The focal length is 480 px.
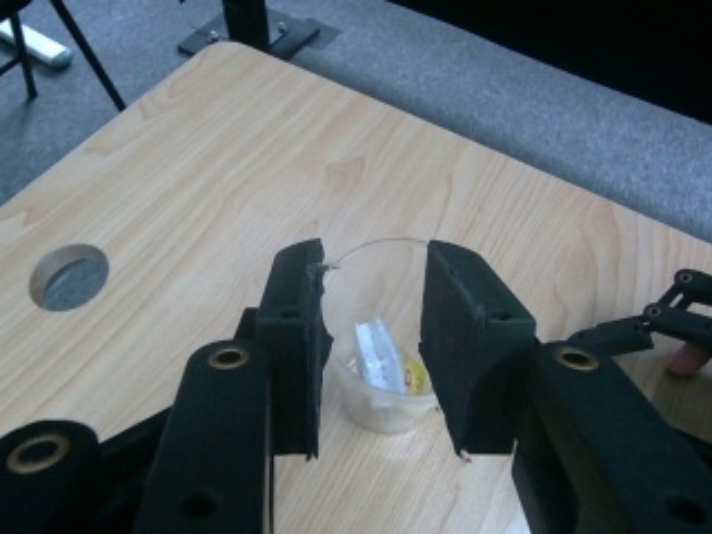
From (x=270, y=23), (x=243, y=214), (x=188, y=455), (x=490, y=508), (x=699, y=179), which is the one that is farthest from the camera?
(x=270, y=23)

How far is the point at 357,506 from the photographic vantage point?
0.241m

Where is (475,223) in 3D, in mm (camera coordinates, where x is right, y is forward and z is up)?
(79, 331, 29)

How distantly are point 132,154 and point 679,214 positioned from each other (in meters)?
1.203

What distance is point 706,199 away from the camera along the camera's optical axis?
1.166m

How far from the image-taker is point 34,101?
133.9 centimetres

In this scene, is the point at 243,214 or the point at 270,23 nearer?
the point at 243,214

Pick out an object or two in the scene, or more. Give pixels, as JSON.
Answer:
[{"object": "cup", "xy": [388, 386]}]

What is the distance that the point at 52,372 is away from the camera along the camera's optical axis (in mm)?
268

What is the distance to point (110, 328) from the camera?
283 millimetres

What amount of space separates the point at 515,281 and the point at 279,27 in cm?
136.2

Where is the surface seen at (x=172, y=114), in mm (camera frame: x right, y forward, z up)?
(-148, 379, 122)

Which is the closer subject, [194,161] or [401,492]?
[401,492]

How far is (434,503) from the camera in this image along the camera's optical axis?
0.243 metres

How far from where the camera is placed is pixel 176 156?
1.167 ft

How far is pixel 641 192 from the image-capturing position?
1.175 meters

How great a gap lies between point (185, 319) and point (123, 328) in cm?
3.8

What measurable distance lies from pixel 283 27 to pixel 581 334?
4.629 feet
